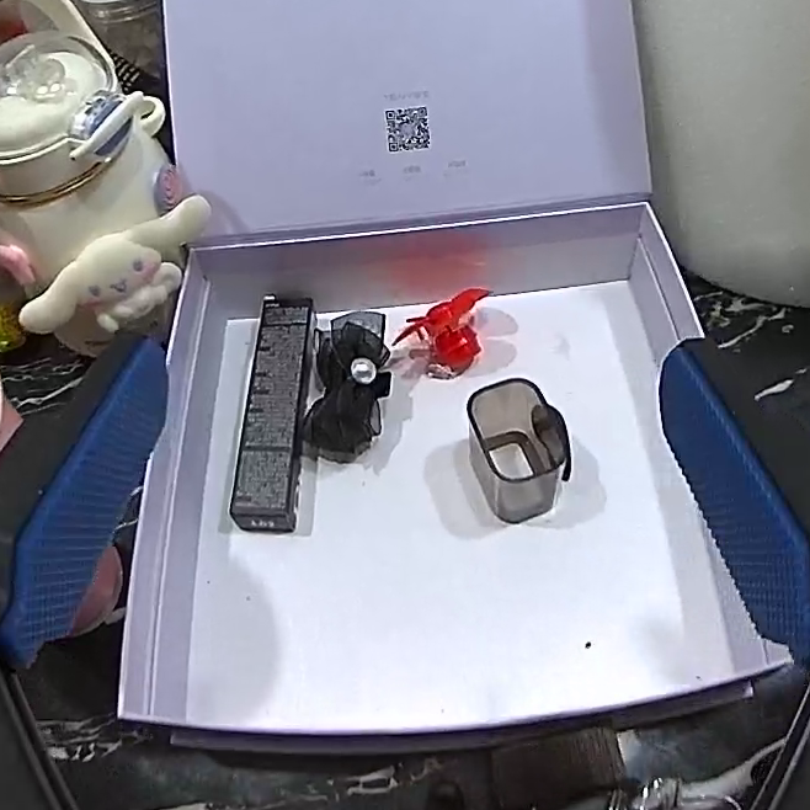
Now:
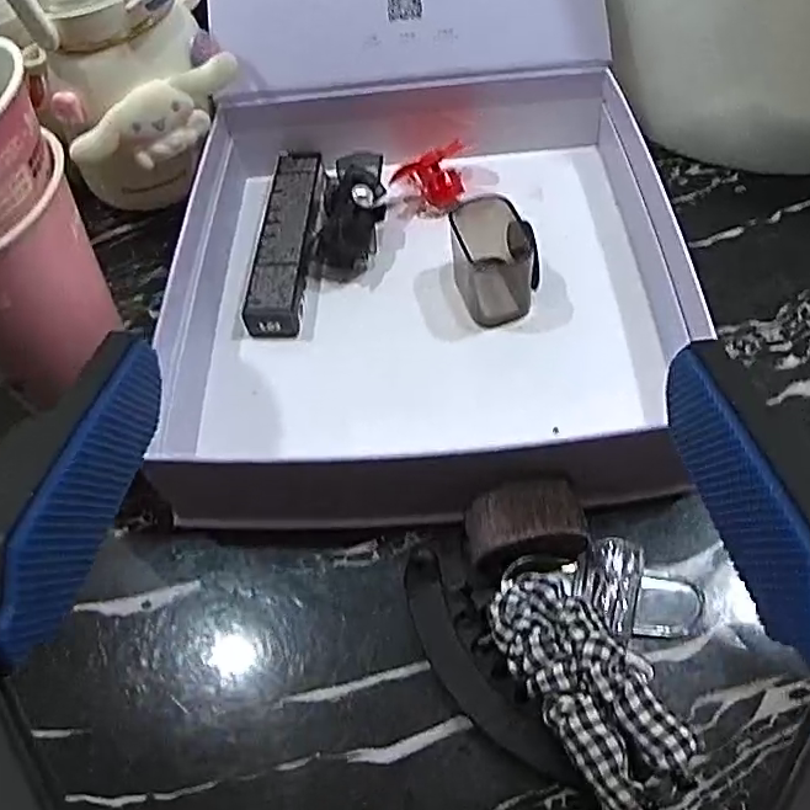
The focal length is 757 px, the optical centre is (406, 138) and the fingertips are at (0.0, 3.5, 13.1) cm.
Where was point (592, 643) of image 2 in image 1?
out of view
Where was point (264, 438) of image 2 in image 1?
[263, 656]
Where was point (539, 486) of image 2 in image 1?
[576, 738]
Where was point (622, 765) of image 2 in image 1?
out of view
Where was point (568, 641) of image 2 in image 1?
out of view
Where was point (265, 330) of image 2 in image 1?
[257, 526]
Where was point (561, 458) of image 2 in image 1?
[602, 717]
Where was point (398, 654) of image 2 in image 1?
out of view
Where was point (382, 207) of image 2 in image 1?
[385, 377]
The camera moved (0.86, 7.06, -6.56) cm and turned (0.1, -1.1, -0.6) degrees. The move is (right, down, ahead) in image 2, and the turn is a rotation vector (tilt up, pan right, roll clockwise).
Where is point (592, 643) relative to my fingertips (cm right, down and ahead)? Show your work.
In image 1: out of view, so can't triangulate
Depth ≈ 19.4 cm
Right of the camera ≈ 5.9 cm
Down from the camera ≈ 15.8 cm
Offset = (right, down, depth) - fingertips = (5.9, 15.8, 19.4) - (0.0, 3.5, 13.1) = (5.9, 12.3, 6.3) cm
Would the fingertips close on that exact spot? no
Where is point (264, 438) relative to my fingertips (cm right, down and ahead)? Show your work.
In image 1: (263, 656)
Lens distortion: too large to triangulate
Depth ≈ 31.1 cm
Right of the camera ≈ -6.3 cm
Down from the camera ≈ 13.2 cm
Offset = (right, down, depth) - fingertips = (-6.3, 13.2, 31.1) - (0.0, 3.5, 13.1) = (-6.3, 9.7, 18.0) cm
Would the fingertips close on that exact spot? no
